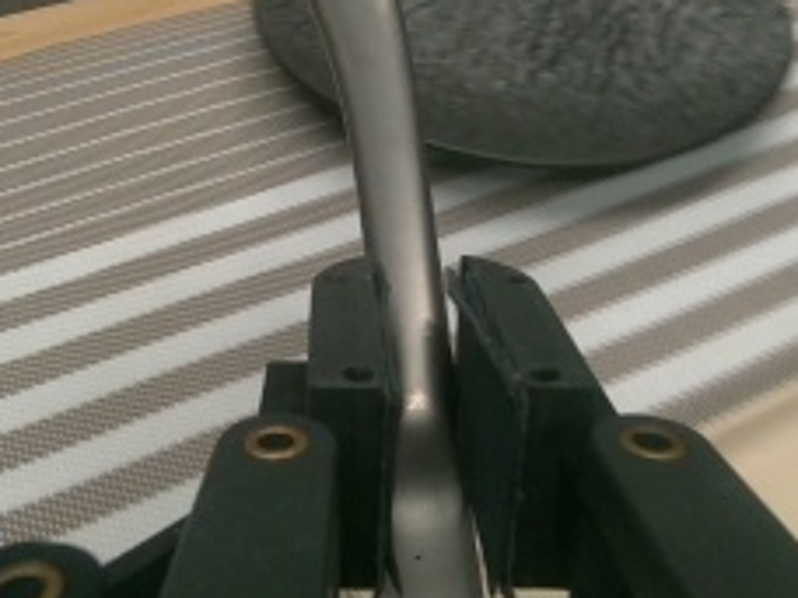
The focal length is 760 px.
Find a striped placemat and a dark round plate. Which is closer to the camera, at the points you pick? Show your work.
Striped placemat: pixel (145, 166), depth ≈ 26.6 cm
Dark round plate: pixel (600, 26), depth ≈ 30.7 cm
Depths: 26.6 < 30.7
Closer to the camera: striped placemat
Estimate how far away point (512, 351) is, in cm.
7.7
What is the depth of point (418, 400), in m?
0.092
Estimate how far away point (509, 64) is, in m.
0.289
